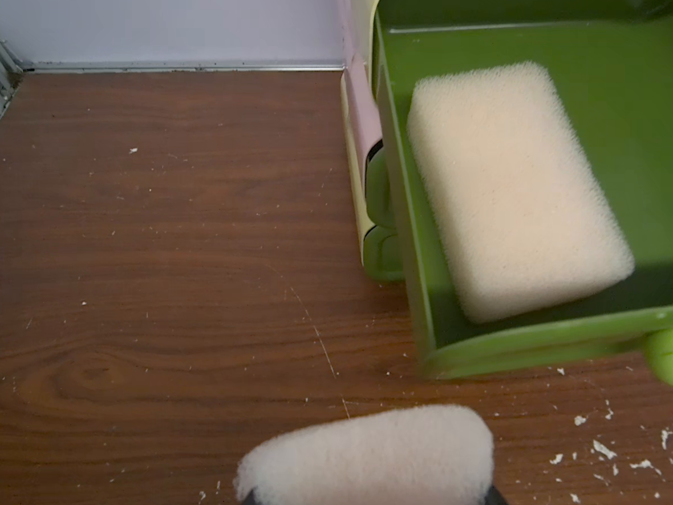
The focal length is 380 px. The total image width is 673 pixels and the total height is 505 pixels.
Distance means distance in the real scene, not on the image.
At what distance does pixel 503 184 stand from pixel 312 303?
0.668 ft

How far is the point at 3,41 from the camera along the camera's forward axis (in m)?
0.54

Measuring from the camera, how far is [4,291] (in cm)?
34.6

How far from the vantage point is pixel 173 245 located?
1.207ft

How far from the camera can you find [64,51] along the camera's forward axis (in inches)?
21.43

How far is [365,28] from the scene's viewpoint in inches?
7.08

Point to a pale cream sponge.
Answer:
(367,469)

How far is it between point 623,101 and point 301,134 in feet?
1.06

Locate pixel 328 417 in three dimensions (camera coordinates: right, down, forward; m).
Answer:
(-0.004, 0.113, 0.278)

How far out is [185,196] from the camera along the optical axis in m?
0.40

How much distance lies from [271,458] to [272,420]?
8.04 inches

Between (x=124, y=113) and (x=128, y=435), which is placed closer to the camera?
(x=128, y=435)

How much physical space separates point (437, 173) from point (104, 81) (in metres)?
0.50

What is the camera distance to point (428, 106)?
0.18m

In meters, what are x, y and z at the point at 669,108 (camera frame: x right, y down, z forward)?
(0.173, -0.069, 0.187)

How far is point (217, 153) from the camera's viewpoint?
43.6 cm

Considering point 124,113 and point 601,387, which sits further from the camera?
point 124,113

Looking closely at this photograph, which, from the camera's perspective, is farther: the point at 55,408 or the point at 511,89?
the point at 55,408
